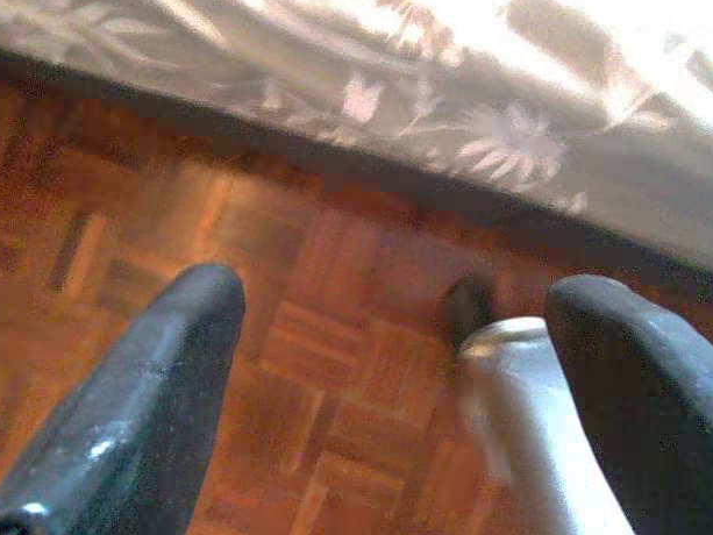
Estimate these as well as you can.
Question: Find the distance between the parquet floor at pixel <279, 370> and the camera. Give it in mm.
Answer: 690 mm.

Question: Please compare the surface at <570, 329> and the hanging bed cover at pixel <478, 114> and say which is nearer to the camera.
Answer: The surface at <570, 329>.

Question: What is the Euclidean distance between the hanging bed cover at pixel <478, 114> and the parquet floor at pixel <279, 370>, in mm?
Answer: 504 mm.

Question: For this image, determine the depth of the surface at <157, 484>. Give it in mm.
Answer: 61 mm.

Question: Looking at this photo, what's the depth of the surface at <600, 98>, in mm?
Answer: 256 mm.

